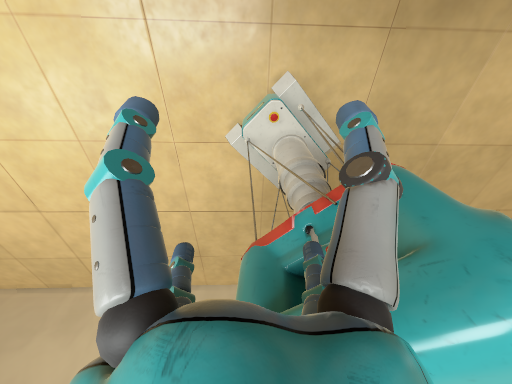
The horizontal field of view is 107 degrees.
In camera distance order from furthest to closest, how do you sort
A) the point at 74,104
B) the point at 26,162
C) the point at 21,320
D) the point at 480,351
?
the point at 21,320 → the point at 26,162 → the point at 74,104 → the point at 480,351

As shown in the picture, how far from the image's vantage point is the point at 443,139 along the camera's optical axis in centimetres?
118.0

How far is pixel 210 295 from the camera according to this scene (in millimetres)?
1964

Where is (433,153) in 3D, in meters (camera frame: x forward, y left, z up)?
(1.233, -1.159, 0.251)

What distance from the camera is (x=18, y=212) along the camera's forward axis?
4.609 feet

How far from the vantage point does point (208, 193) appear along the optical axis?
4.462 feet

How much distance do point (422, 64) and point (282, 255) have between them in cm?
122.1

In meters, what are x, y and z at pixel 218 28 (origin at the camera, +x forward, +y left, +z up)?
(0.846, 0.168, 0.732)

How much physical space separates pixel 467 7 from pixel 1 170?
8.765 ft

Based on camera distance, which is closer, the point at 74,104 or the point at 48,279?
the point at 74,104

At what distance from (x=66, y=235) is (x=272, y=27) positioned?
82.43 inches

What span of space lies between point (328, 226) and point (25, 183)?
191.4cm

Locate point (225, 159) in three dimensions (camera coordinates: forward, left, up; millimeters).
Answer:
(1212, 196, 208)

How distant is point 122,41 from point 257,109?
2.256 ft

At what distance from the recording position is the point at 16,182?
1.260 metres

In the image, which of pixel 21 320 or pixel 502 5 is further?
pixel 21 320

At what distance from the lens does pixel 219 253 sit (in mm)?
1752

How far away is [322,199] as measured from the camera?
16.11 inches

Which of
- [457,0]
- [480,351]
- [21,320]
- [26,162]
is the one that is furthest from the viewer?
[21,320]

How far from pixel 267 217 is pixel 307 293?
55.39 inches

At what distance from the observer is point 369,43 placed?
0.894 meters

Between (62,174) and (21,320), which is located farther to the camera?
(21,320)

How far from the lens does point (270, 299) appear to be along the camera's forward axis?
1.143 ft
